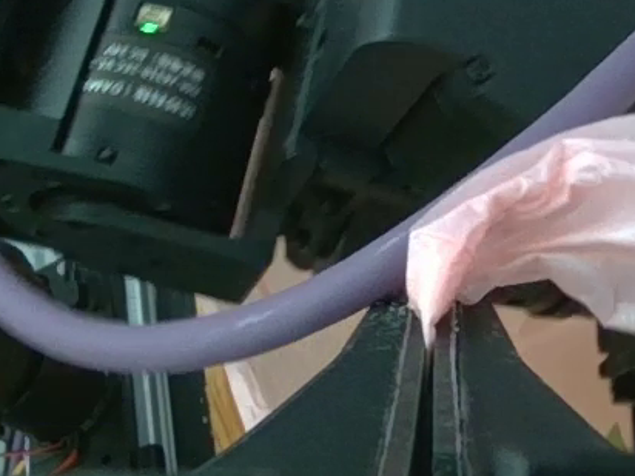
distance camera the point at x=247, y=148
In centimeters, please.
24.3 centimetres
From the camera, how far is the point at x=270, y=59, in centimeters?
24.9 centimetres
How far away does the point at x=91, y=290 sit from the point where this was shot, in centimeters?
64.5 centimetres
